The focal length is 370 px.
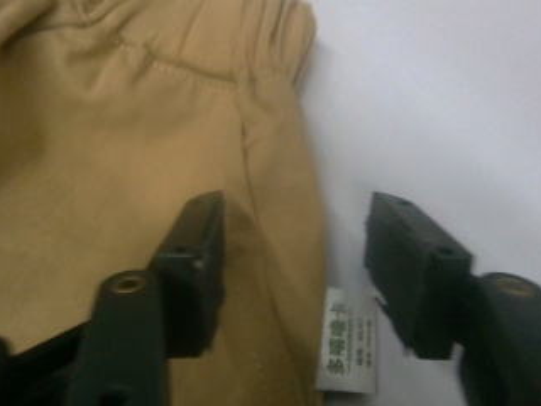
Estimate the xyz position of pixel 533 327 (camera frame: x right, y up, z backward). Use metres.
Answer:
(0.042, -0.020, -0.059)

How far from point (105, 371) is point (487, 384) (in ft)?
0.20

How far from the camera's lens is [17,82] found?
178mm

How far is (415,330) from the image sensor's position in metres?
0.07

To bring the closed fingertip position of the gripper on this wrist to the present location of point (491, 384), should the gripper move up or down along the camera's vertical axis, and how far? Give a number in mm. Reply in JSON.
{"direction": "down", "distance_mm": 21}

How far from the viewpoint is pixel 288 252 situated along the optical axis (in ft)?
0.43

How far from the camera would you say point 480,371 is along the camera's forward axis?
0.06 metres

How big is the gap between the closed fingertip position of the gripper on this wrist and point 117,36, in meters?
0.15

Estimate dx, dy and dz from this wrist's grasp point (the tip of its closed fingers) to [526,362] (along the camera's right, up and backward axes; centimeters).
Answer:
(3.1, -1.4, 6.0)

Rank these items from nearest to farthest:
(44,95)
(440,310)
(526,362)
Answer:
(526,362)
(440,310)
(44,95)

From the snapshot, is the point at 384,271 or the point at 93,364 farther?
the point at 384,271

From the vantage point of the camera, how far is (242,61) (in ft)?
0.60

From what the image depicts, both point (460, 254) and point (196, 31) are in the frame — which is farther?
point (196, 31)

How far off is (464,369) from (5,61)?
0.23 meters

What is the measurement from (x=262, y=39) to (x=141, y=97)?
0.07m

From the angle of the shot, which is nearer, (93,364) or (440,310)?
(93,364)

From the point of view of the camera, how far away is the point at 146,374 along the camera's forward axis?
52mm

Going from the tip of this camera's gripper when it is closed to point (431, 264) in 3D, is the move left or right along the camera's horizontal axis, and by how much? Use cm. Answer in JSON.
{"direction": "right", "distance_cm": 2.6}

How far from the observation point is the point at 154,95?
17.9cm

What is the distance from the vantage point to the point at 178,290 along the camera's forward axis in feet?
0.24

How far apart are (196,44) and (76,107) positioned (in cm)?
6.7

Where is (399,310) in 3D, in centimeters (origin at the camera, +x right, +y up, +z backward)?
(2.8, -2.3, -8.0)

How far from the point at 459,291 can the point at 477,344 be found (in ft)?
0.03

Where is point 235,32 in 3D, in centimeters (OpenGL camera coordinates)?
(-1.8, 8.7, -18.6)

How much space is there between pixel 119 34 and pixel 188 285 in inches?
6.64

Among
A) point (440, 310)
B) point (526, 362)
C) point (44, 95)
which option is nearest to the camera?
point (526, 362)

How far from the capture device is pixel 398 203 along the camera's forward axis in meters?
0.09
